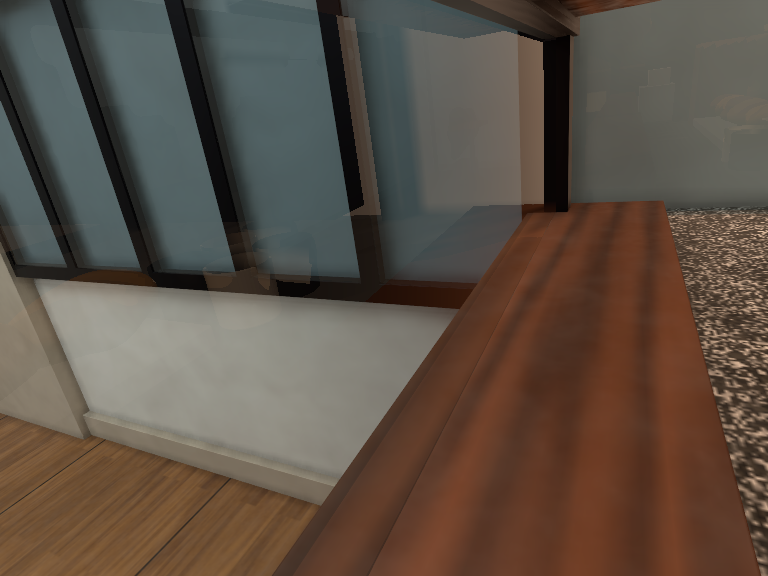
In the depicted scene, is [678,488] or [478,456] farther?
[478,456]

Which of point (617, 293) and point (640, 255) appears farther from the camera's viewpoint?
point (640, 255)

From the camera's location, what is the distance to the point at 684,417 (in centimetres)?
31.2

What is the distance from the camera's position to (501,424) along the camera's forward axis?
0.33 meters

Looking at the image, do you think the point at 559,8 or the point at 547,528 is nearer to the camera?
the point at 547,528

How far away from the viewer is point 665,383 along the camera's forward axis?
34.8 cm

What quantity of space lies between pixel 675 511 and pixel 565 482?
2.17 inches

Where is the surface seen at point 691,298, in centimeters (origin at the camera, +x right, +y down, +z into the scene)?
(39.1, 1.3, 59.4)

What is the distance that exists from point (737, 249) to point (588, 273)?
0.35 metres

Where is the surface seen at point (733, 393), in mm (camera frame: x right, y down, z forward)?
(312, 94, 418)

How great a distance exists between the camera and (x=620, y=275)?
54.2cm

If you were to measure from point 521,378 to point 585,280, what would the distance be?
0.722 ft

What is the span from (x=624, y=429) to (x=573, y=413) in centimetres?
3.3

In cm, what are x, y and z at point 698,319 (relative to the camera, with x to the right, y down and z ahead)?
(36.6, 3.7, 54.4)

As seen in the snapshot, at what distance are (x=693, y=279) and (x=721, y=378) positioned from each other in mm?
253

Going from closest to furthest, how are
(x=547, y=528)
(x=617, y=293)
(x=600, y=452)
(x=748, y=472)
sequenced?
(x=547, y=528) → (x=600, y=452) → (x=748, y=472) → (x=617, y=293)

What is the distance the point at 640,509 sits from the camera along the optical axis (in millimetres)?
252

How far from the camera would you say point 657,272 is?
0.54 metres

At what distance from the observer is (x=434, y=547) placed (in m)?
0.25

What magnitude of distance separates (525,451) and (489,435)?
0.088 ft

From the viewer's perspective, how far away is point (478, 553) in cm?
24.0

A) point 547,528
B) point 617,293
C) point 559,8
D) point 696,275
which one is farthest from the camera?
point 696,275

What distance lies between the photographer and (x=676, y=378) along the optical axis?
1.154ft
